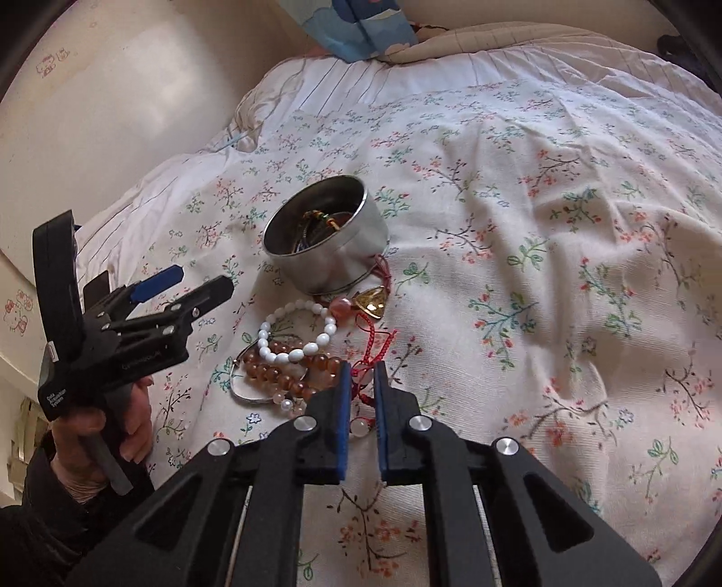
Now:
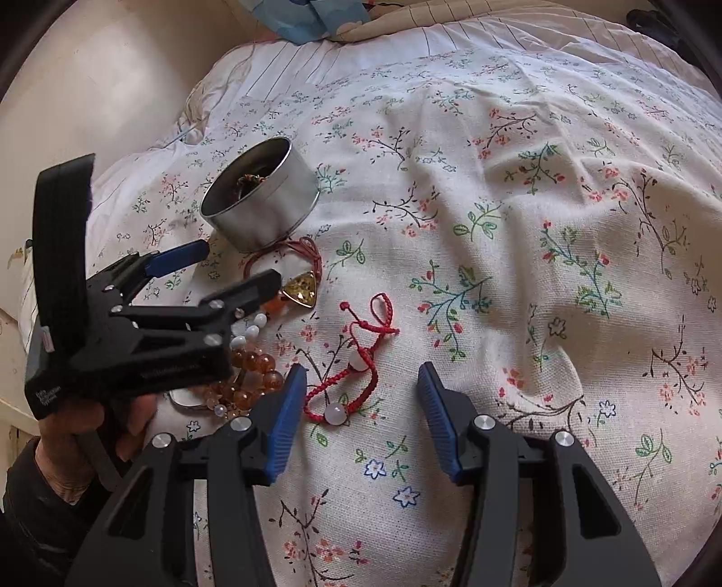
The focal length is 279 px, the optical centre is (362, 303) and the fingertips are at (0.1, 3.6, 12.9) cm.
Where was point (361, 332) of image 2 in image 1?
[426, 342]
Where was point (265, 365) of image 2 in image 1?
[336, 366]
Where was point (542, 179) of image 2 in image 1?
[582, 219]
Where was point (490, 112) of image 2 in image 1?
[539, 152]
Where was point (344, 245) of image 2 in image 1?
[410, 267]
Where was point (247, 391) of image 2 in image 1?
[315, 388]
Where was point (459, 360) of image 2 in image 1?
[508, 369]
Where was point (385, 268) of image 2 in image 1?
[447, 289]
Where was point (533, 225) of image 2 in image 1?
[574, 261]
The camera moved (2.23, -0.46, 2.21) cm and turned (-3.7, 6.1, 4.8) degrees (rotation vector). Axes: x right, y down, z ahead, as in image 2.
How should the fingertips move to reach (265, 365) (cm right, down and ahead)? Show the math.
Same point in image 1: (336, 366)
Lens distortion: too large to triangulate
Depth by eye ≈ 14.6 cm
Right of the camera ≈ -5.4 cm
Down from the camera ≈ 3.5 cm
Offset = (right, down, depth) - fingertips = (-5.4, 3.5, 14.6) - (0.1, 3.6, 12.9) = (-5.5, -0.1, 1.7) cm
Would the fingertips close on that exact spot? no
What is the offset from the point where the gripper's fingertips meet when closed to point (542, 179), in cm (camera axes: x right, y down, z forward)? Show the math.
Same point in image 1: (582, 219)
Lens distortion: too large to triangulate
Depth by eye ≈ 12.8 cm
Right of the camera ≈ 10.7 cm
Down from the camera ≈ -7.4 cm
Offset = (right, down, depth) - fingertips = (10.7, -7.4, 12.8) - (0.1, 3.6, 12.9) = (10.6, -11.0, -0.1) cm
Would the fingertips close on that exact spot? no
